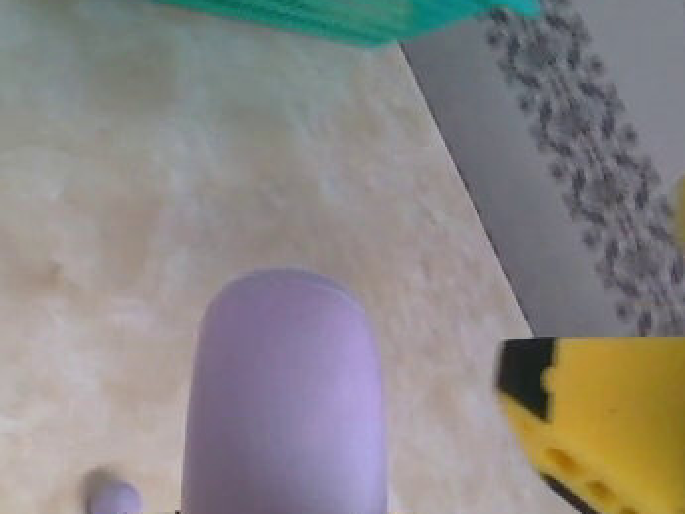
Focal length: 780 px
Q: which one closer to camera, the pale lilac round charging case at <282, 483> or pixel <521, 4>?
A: the pale lilac round charging case at <282, 483>
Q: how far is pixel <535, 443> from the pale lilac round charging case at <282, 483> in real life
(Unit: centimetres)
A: about 14.7 centimetres
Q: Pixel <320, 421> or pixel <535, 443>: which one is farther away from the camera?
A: pixel <535, 443>
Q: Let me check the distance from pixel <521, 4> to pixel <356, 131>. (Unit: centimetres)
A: about 12.1 centimetres
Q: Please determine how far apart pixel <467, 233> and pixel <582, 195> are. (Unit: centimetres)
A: about 12.7 centimetres
